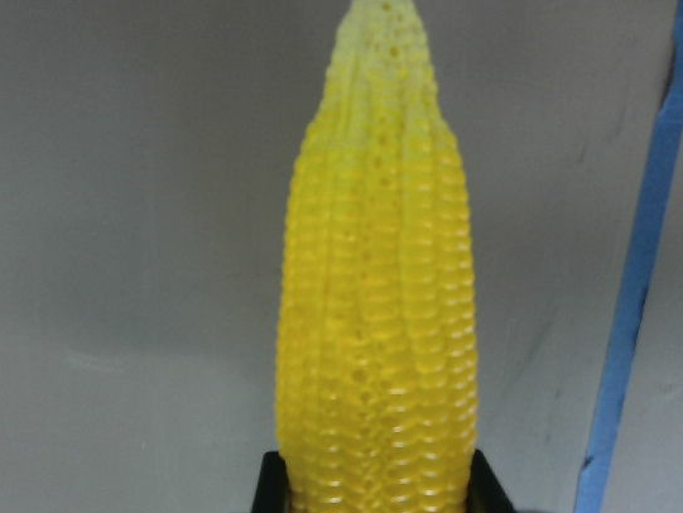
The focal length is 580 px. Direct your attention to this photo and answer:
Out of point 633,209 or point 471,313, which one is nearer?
point 471,313

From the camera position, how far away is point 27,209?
18.2 centimetres

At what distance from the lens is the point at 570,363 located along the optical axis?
0.670 ft

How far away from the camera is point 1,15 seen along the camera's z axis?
0.169 meters

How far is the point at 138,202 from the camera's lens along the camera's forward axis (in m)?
0.183

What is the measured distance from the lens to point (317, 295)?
128 mm

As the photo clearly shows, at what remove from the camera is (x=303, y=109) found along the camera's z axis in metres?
0.180

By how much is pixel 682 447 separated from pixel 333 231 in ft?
0.562

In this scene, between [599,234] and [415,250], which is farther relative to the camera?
[599,234]

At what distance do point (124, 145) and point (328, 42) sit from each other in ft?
0.229

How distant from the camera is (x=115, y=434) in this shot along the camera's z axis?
0.661 ft

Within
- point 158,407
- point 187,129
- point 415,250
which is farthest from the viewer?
point 158,407

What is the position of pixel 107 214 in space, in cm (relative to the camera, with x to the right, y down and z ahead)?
(-7.4, -1.3, 18.4)

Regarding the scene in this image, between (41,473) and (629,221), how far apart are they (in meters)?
0.220

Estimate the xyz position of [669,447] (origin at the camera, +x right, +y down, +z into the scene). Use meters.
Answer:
(0.120, 0.070, 0.214)

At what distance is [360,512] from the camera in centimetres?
12.9

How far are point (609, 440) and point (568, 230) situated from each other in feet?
0.265

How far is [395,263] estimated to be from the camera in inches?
4.94

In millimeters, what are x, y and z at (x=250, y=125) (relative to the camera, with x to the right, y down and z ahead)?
(-28, -40, 180)

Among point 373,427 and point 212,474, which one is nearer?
point 373,427

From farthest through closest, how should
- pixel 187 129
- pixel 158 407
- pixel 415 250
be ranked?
1. pixel 158 407
2. pixel 187 129
3. pixel 415 250

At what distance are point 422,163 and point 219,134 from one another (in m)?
0.079

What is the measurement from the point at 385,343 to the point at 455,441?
0.028m
